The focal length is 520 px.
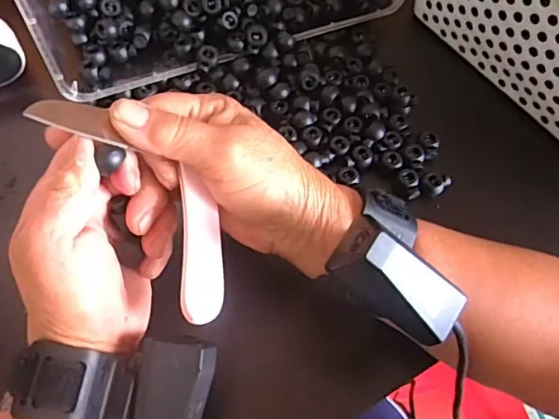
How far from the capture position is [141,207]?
27.4cm

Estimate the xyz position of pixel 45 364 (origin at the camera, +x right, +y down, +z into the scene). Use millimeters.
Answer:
(-108, 72, 240)

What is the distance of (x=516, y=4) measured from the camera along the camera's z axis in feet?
1.20

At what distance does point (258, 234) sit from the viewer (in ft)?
0.96

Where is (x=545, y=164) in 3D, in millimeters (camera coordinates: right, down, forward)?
(216, -37, 422)

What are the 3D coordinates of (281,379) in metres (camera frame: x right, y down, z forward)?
(0.002, 0.127, 0.386)

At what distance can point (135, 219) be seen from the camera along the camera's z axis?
27.3 centimetres

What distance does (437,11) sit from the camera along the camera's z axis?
0.44 m

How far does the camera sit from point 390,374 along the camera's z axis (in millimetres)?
371

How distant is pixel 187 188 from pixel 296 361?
0.18 meters

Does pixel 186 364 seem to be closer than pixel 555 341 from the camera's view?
Yes

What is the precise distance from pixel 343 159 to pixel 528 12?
16.3cm

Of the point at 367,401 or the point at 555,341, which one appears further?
the point at 367,401

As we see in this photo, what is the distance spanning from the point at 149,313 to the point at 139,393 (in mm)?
51

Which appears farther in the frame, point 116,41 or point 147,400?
point 116,41

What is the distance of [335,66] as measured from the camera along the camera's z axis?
438 mm

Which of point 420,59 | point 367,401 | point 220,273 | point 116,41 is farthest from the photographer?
point 420,59

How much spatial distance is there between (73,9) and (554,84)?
369 mm

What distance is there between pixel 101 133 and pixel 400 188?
0.22 meters

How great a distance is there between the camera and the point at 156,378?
252 mm

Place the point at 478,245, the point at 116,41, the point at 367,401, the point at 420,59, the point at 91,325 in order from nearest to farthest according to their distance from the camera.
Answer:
the point at 91,325
the point at 478,245
the point at 367,401
the point at 116,41
the point at 420,59

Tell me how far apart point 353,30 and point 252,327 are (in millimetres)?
268

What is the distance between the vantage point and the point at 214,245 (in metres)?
0.27
